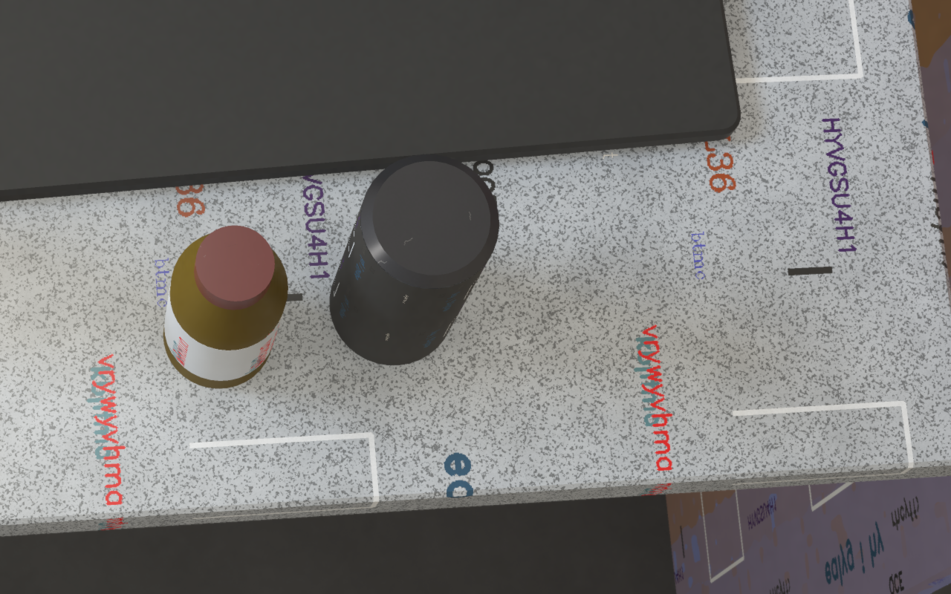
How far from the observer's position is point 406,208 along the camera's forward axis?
1071mm

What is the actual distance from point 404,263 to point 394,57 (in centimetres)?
17.5

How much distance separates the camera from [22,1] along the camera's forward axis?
1.20 meters

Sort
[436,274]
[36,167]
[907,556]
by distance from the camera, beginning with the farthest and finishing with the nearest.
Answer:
[907,556]
[36,167]
[436,274]

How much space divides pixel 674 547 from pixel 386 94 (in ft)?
3.00

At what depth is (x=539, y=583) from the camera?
2.06m

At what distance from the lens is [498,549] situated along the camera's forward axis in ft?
6.75

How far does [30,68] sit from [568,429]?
27.2 cm

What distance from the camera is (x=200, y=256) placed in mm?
1076

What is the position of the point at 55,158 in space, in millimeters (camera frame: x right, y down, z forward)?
(-175, -58, 1183)

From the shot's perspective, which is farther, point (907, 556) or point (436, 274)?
point (907, 556)

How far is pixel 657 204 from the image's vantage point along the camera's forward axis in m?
1.23

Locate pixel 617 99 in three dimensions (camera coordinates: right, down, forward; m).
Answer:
(0.061, -0.086, 1.225)

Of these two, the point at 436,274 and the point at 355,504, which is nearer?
the point at 436,274

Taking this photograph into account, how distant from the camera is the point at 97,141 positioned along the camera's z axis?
1.19 m

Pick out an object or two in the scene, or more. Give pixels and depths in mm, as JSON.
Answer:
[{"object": "can", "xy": [412, 258], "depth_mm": 1066}]

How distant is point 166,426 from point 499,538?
2.978 feet

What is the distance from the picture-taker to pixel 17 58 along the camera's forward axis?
119.1cm
